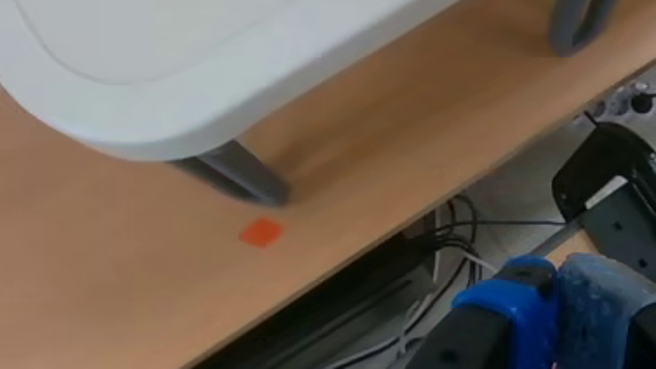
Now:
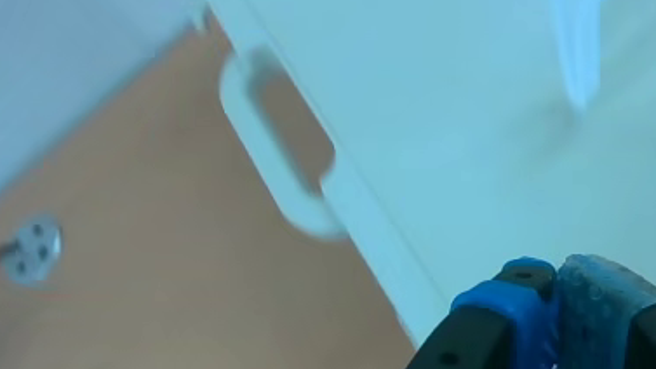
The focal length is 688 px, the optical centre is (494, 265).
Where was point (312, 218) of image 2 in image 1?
out of view
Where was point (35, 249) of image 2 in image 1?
out of view
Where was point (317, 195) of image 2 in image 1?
out of view
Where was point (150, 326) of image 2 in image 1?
out of view
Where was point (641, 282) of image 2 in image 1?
on the gripper
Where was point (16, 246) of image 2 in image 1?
out of view
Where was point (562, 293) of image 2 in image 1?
on the gripper
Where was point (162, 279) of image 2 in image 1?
out of view
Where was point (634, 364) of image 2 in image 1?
on the gripper
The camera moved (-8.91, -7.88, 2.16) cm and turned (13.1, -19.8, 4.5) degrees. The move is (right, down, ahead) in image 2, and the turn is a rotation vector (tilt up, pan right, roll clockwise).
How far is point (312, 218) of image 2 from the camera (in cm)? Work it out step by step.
Match in image 1: out of view, so can't triangulate
Estimated depth ≈ 36.1 cm
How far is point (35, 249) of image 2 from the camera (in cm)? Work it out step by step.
Match in image 1: out of view, so can't triangulate
Estimated depth ≈ 72.3 cm
